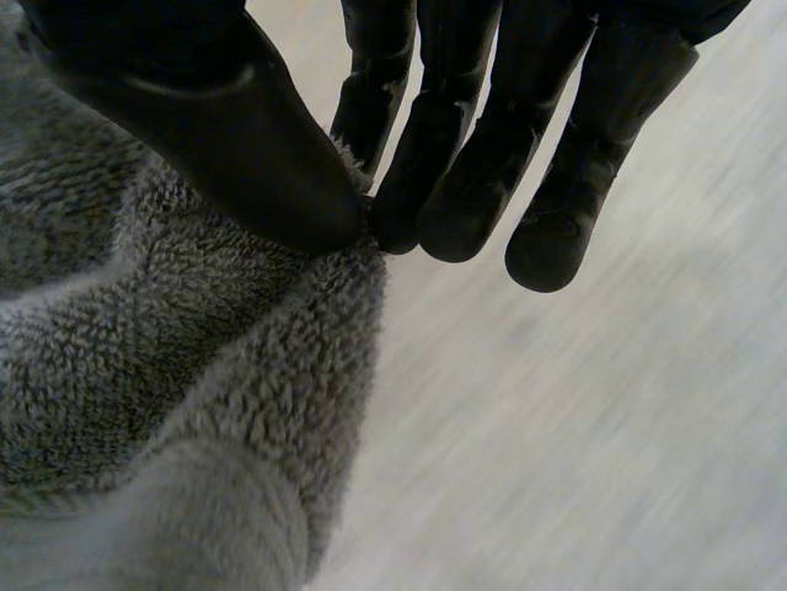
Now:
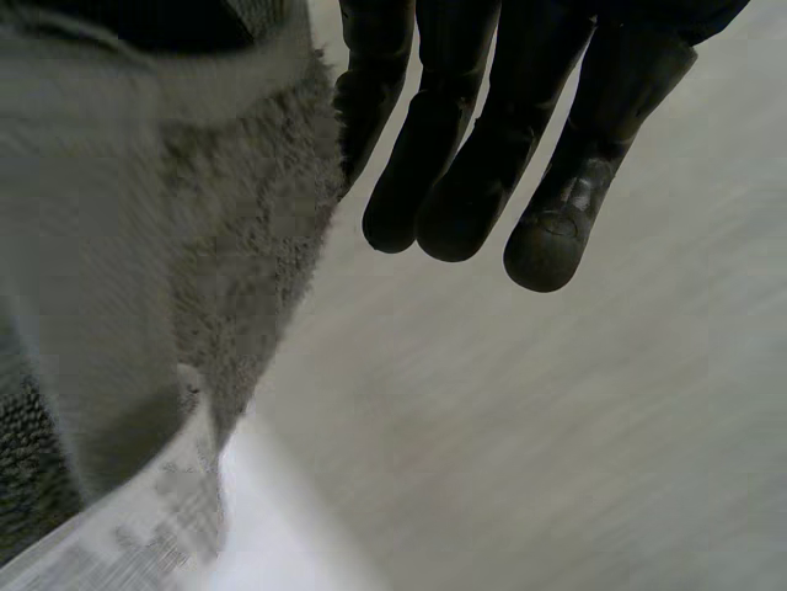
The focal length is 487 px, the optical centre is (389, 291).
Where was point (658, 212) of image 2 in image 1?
[766, 313]
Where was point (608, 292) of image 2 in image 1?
[740, 406]
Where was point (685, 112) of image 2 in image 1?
[758, 212]
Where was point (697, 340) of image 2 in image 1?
out of view
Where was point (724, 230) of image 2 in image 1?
out of view
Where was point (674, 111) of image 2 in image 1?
[747, 213]
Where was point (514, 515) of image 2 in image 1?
out of view
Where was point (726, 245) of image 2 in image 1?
out of view
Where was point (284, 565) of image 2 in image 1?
out of view
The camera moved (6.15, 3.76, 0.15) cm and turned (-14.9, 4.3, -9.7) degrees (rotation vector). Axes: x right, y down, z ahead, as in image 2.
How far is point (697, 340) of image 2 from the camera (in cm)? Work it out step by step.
In image 1: out of view, so can't triangulate
Depth by eye ≈ 49.8 cm
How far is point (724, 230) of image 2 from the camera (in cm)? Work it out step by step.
In image 1: out of view, so can't triangulate
Depth by eye ≈ 49.6 cm
